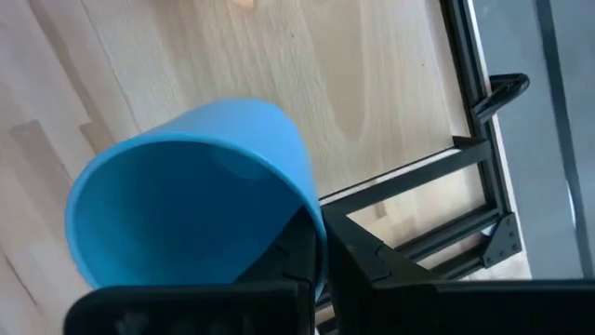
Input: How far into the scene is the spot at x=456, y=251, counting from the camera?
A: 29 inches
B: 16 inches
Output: B
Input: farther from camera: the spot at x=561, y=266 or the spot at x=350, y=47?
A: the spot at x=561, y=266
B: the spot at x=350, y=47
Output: A
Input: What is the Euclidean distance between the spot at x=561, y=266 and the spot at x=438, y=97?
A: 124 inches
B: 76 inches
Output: B
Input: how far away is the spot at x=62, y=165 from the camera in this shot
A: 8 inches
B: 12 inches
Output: B
